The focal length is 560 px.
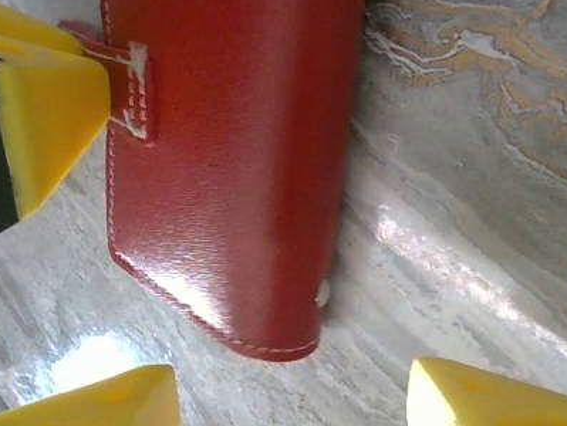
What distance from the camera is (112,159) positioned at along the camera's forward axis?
152mm

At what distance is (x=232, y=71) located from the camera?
0.11 meters

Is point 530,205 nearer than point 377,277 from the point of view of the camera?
Yes

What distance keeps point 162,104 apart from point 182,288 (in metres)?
0.05

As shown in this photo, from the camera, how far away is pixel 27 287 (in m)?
0.26

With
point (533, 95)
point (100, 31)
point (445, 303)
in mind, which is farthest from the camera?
point (100, 31)

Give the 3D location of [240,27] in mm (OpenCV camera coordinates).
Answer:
(-8, -37, 107)

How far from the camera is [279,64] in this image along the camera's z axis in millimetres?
105

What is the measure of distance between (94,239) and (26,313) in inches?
3.41

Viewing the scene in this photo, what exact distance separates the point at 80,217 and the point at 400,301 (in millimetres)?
134

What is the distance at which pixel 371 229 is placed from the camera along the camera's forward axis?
12.5cm

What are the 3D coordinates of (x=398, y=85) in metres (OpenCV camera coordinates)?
(0.023, -0.026, 0.111)

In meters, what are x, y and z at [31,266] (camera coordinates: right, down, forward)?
(-0.111, 0.023, 0.248)

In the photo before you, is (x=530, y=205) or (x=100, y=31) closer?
(x=530, y=205)

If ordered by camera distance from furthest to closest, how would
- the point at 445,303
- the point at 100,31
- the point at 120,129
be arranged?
1. the point at 100,31
2. the point at 120,129
3. the point at 445,303

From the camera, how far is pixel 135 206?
0.15 metres

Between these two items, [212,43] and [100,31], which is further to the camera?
[100,31]

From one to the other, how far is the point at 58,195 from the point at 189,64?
0.12 metres

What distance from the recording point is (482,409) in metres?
0.07

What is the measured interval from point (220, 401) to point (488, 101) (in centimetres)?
12.6

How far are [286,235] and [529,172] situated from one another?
0.05 metres

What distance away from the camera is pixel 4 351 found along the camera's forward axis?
296mm

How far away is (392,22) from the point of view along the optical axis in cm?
10.8
